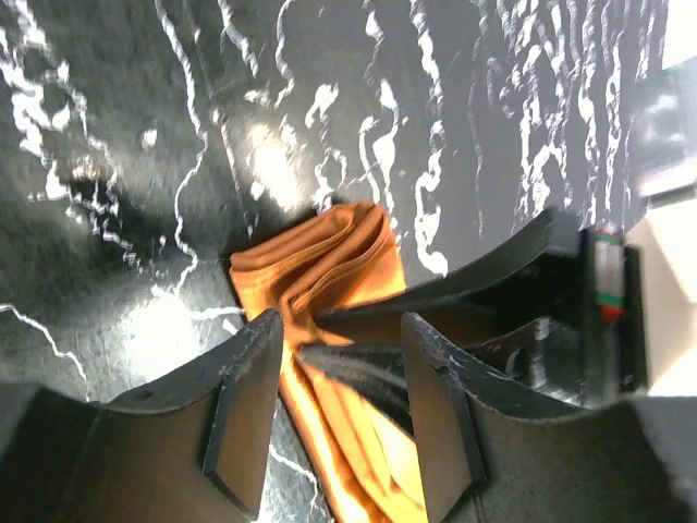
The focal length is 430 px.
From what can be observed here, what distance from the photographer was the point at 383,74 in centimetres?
22.2

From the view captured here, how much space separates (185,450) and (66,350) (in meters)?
0.13

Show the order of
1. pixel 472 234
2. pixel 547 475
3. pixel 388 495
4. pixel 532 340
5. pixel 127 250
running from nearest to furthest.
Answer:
1. pixel 547 475
2. pixel 532 340
3. pixel 127 250
4. pixel 388 495
5. pixel 472 234

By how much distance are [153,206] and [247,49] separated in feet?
0.25

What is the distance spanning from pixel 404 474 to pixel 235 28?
10.23 inches

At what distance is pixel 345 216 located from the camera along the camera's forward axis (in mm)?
203

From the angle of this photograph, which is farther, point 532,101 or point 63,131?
point 532,101

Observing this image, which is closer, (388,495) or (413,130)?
(413,130)

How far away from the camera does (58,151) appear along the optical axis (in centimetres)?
14.2

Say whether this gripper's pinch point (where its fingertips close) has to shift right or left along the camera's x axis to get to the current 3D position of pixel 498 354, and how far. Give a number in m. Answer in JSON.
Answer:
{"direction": "right", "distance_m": 0.046}

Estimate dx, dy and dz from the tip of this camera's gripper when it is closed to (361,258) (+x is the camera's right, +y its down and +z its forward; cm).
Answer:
(0.7, -2.3, 5.3)

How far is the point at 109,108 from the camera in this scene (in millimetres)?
149

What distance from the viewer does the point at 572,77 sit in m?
0.34

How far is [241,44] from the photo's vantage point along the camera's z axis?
173 mm

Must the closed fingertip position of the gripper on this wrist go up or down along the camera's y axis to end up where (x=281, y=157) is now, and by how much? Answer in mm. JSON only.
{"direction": "up", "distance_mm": 69}

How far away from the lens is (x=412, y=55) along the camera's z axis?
9.12 inches

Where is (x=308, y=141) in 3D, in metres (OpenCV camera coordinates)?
(-0.020, -0.059, 0.203)

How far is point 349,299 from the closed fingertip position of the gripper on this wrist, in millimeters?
58

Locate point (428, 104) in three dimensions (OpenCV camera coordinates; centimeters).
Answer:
(4.6, -9.5, 24.8)

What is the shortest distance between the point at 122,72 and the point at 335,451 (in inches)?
8.16

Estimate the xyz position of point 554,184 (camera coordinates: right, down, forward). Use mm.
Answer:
(177, -70, 365)

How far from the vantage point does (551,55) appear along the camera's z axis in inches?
12.54

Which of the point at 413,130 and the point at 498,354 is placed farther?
the point at 413,130

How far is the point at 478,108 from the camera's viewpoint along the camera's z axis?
277 mm

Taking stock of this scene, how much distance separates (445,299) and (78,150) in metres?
0.14

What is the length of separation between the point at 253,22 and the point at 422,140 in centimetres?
11.6

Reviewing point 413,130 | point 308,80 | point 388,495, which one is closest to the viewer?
point 308,80
